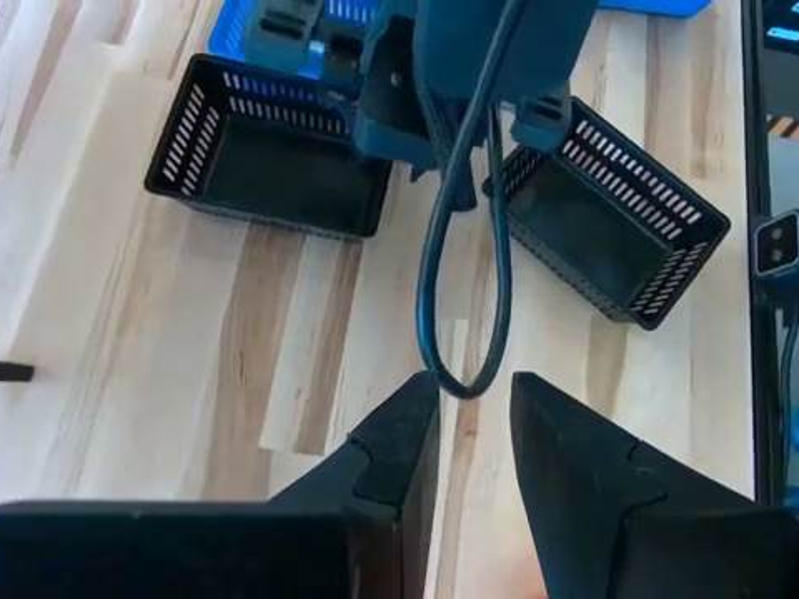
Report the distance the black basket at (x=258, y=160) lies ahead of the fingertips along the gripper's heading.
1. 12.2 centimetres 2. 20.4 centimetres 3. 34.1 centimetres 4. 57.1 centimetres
3

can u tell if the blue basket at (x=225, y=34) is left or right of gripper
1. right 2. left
2

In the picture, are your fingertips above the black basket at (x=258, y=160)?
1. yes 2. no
2

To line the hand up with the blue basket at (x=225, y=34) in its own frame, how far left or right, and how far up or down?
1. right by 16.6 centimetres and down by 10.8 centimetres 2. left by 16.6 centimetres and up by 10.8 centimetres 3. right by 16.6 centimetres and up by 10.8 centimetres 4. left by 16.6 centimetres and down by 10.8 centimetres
2

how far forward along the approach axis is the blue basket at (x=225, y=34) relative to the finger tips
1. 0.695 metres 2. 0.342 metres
2

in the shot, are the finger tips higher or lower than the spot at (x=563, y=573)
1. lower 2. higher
2

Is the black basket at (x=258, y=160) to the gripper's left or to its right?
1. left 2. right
1

